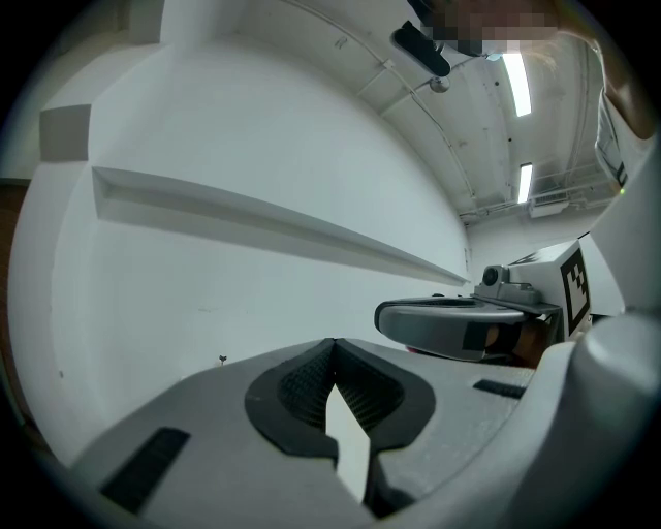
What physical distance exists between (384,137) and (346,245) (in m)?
1.39

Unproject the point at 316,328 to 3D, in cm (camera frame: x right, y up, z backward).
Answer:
(-8.7, -36.8, -82.0)

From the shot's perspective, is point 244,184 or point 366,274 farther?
point 366,274

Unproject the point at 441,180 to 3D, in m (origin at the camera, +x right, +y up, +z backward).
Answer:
(2.115, 1.577, -2.460)

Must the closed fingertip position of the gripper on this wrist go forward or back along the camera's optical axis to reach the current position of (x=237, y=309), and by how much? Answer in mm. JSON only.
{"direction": "forward", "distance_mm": 498}

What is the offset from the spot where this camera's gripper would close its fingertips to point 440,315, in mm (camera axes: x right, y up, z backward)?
(60, 19, 26)

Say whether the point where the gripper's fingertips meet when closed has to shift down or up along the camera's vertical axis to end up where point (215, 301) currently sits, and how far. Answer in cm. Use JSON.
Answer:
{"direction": "down", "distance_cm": 11.5}

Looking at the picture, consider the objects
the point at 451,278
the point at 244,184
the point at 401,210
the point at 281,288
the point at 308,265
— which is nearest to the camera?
the point at 244,184

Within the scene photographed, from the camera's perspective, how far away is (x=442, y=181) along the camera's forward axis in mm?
2482

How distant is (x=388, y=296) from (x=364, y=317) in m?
0.34

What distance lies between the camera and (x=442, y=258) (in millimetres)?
1846

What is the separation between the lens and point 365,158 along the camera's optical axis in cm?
107.9

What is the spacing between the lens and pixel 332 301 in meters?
0.90

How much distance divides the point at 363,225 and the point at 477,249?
467.3cm

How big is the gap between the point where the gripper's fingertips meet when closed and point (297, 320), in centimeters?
72.4

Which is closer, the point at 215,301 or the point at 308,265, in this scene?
the point at 215,301

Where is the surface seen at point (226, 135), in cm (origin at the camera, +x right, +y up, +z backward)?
(-47.0, 56.2, -50.3)

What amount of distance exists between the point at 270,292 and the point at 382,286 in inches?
33.96

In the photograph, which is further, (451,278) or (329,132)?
(451,278)

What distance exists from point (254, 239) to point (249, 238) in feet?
0.08

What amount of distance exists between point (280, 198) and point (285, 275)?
365mm

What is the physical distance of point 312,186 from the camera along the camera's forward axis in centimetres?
74.8

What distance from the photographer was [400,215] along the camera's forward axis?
1.25 metres

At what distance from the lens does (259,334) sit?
25.43 inches

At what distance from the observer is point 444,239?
2.05 metres

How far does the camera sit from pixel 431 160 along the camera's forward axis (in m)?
2.09

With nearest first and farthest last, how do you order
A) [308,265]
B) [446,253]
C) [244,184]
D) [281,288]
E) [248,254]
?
[244,184] → [248,254] → [281,288] → [308,265] → [446,253]
